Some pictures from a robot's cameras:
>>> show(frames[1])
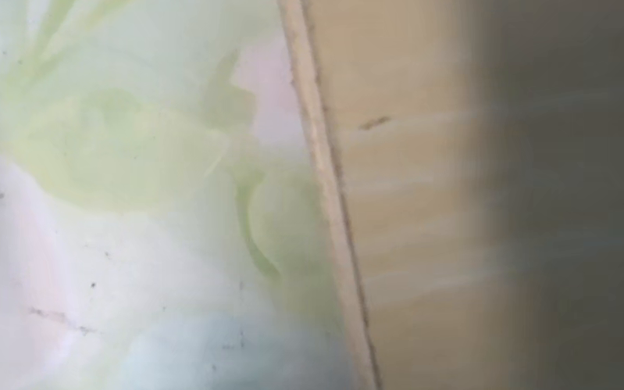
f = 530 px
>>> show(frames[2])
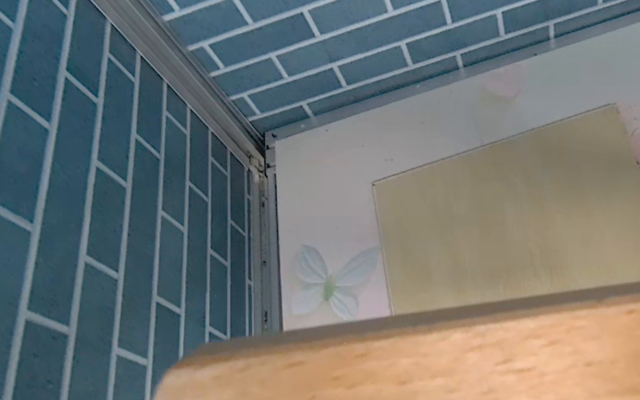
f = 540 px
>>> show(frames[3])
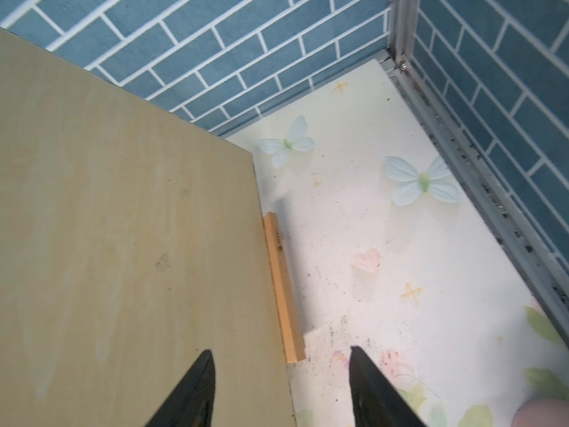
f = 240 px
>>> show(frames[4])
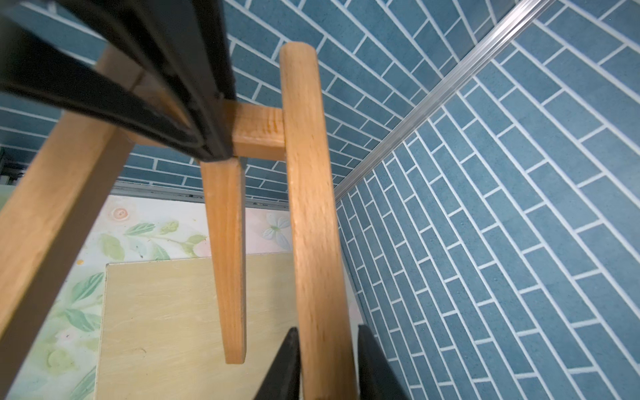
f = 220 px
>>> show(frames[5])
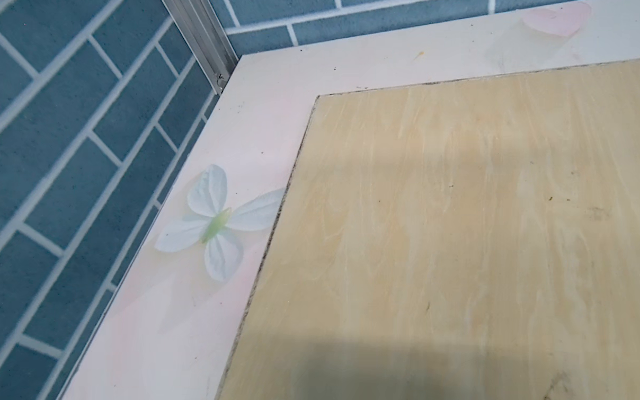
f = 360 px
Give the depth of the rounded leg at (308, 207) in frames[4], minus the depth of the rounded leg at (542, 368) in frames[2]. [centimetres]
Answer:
2.0
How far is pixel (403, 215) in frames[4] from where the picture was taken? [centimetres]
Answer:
67.3
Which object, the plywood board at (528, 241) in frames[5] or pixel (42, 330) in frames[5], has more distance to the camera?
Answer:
pixel (42, 330) in frames[5]
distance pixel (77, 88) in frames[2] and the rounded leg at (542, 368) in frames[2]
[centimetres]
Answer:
55.2
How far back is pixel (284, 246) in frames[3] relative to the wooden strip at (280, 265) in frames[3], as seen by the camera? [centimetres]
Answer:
6.9
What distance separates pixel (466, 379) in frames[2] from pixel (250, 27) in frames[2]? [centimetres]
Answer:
65.4
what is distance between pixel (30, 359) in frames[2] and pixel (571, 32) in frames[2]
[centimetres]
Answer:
65.0
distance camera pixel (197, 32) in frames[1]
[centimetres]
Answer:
9.7
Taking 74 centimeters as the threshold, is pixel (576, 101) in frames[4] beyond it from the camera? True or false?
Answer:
false
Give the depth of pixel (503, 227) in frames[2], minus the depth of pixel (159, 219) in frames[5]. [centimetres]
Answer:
26.0
